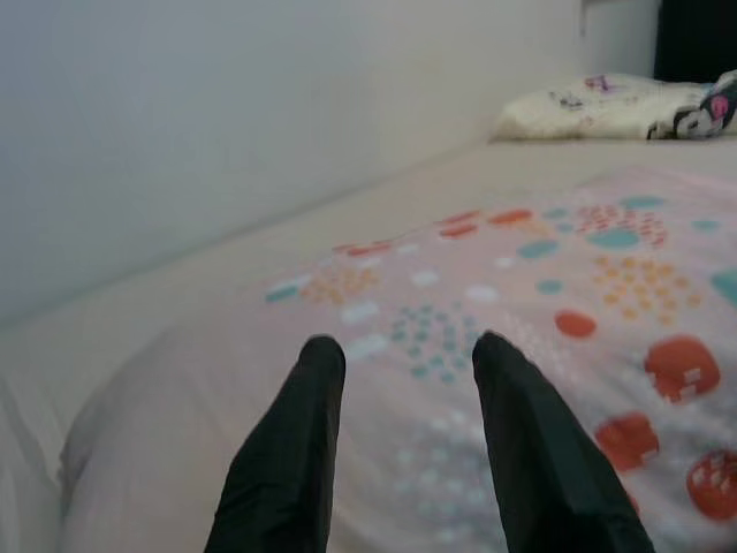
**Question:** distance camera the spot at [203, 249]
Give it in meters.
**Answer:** 0.862 m

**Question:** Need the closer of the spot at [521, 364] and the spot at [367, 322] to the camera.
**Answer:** the spot at [521, 364]

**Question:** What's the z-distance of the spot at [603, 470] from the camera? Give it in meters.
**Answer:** 0.066 m

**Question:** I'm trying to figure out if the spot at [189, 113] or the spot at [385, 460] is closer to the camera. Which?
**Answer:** the spot at [385, 460]

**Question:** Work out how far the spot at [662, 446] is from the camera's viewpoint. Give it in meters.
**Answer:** 0.245 m

